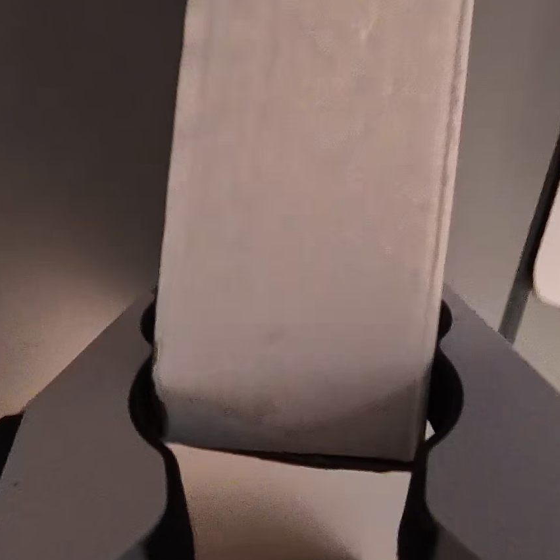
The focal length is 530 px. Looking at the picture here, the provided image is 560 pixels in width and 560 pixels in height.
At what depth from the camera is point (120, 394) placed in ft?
0.309

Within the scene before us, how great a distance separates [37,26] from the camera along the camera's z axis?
0.575 feet

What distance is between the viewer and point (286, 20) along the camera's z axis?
0.307 ft

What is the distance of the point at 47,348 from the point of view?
191 millimetres

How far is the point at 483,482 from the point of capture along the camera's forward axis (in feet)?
0.240

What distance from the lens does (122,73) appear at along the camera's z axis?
19.1cm

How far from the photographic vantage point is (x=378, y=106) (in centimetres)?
9.2

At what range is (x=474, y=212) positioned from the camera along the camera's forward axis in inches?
12.13
